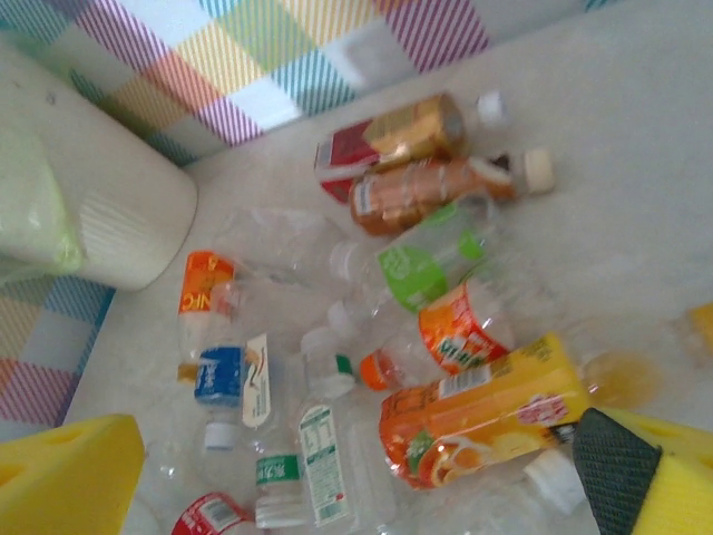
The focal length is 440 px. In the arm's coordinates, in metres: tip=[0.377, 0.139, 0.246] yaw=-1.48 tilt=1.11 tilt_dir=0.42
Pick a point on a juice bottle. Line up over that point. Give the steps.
Juice bottle: pixel (390, 201)
Spot straight below the gripper: (566, 495)
Gap right in the picture ≈ -0.077 m
Gap up in the picture ≈ 0.222 m
Picture right, in the arm's axes = (cos(yaw), sin(yaw)) = (cos(-1.48), sin(-1.48)) = (0.091, -0.996)
Picture up, in the arm's axes = (-sin(yaw), cos(yaw)) = (0.996, 0.091)
Move = gap right × picture right + gap up × picture up = -0.077 × (0.091, -0.996) + 0.222 × (0.996, 0.091) = (0.214, 0.097) m
Goal = tip + move = (0.377, 0.139) + (0.214, 0.097) = (0.591, 0.236) m
Length of the move = √(0.214² + 0.097²) = 0.235 m
Lined up before moving (within 0.02 m)? 0.235 ≥ 0.02, so no
